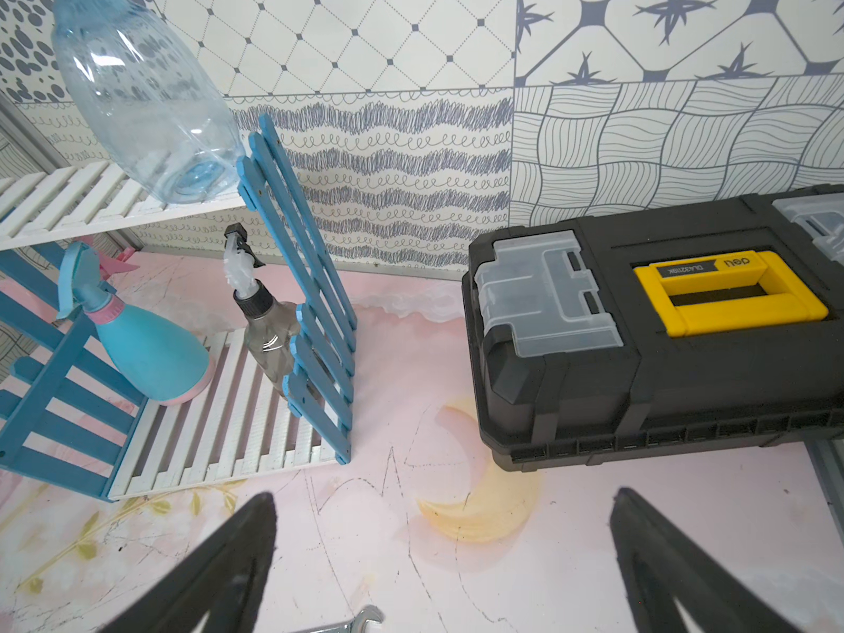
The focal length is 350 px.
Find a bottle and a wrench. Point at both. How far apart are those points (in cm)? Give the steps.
Bottle: at (146, 97), depth ≈ 23.1 cm
Wrench: at (368, 614), depth ≈ 33.3 cm
Offset in the image plane ≈ 41.5 cm
Depth offset = 33.3 - 23.1 = 10.2 cm
Total distance = sqrt(offset in the image plane^2 + depth offset^2) = sqrt(41.5^2 + 10.2^2) = 42.7 cm
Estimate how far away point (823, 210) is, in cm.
32.7
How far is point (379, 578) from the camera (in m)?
0.350
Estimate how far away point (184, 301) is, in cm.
63.0
